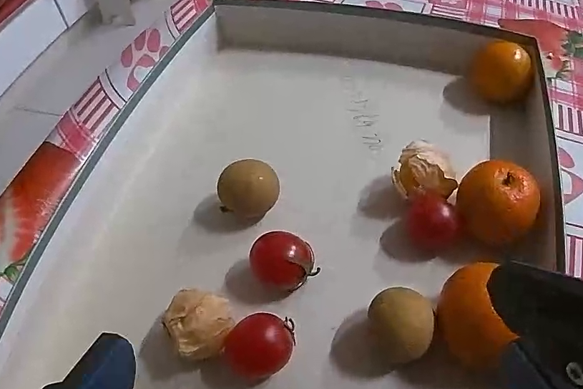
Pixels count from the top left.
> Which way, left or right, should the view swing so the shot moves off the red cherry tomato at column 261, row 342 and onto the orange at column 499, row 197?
right
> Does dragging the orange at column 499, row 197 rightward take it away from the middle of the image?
yes
